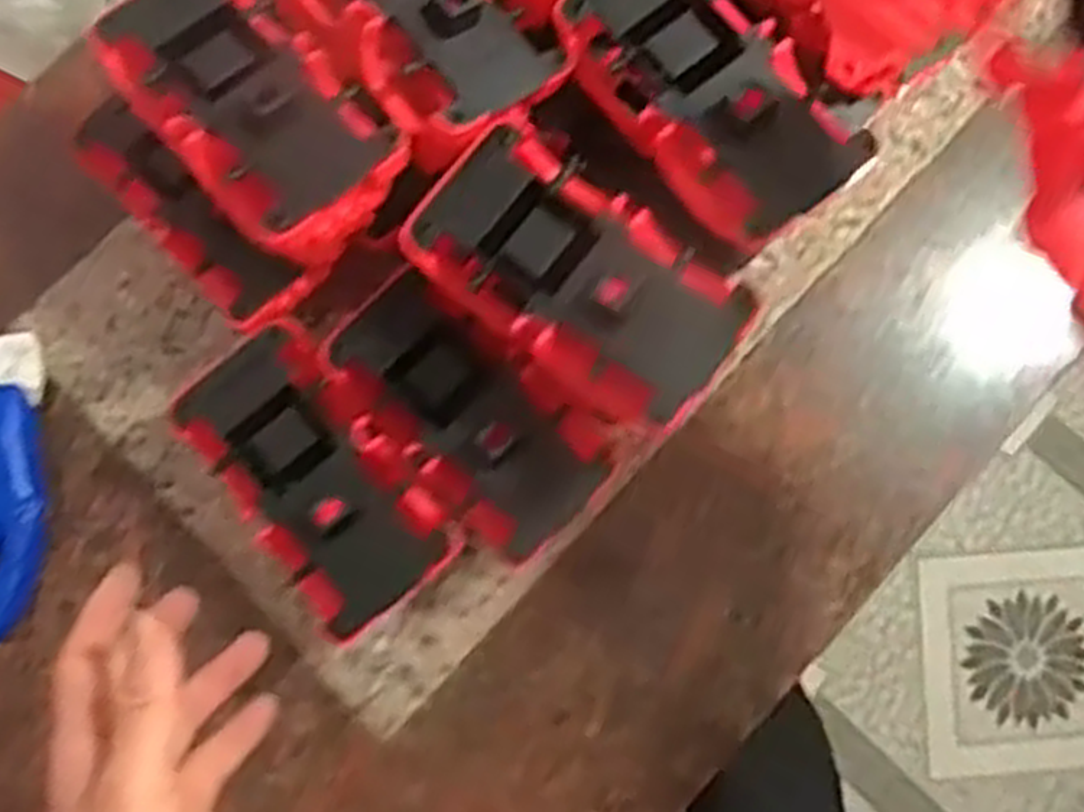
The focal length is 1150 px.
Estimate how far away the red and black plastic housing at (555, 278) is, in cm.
51.4
